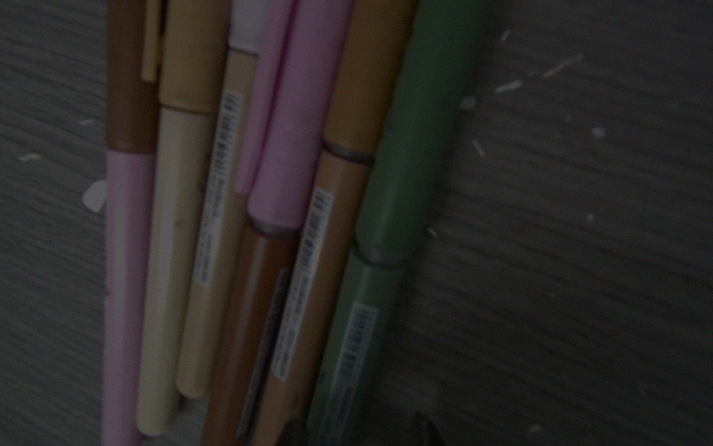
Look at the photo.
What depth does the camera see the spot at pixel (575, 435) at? 9.9cm
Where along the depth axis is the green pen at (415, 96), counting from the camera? 8.1cm
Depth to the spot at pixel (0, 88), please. 12.7cm
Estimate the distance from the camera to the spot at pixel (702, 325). 8.8cm
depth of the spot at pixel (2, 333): 14.3cm
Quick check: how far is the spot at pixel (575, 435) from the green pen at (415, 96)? 7.7cm
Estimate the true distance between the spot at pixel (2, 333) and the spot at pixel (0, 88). 7.0cm
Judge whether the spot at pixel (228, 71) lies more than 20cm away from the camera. no
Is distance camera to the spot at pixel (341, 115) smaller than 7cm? no
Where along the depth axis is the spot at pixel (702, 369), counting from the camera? 9.0cm
